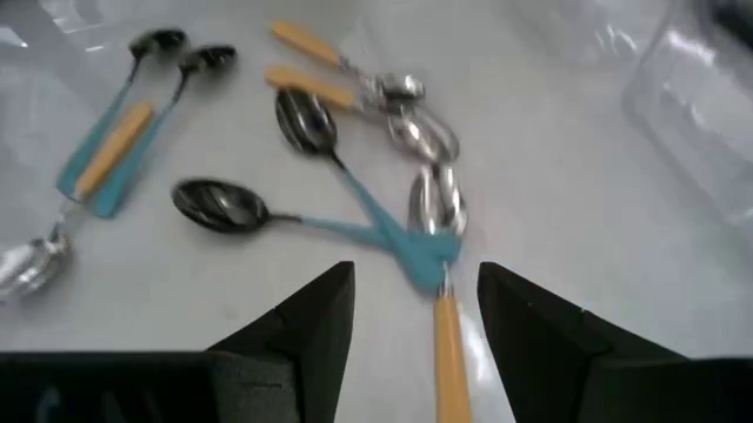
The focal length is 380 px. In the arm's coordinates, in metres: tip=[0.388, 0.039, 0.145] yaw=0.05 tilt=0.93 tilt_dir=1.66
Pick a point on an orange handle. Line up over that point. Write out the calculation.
Orange handle: pixel (447, 354)
Spot straight below the gripper: (413, 371)
Error right in the image ≈ 0.021 m
Error up in the image ≈ 0.008 m
Image right, in the arm's axes = (cos(yaw), sin(yaw)) = (cos(0.05), sin(0.05)) = (0.999, 0.050)
Image up, in the arm's axes = (-sin(yaw), cos(yaw)) = (-0.050, 0.999)
Move = error right × image right + error up × image up = 0.021 × (0.999, 0.050) + 0.008 × (-0.050, 0.999) = (0.021, 0.009) m
New position = tip + move = (0.388, 0.039) + (0.021, 0.009) = (0.409, 0.048) m
Length of the move = √(0.021² + 0.009²) = 0.023 m
Lined up already (within 0.02 m)? 0.023 ≥ 0.02, so no
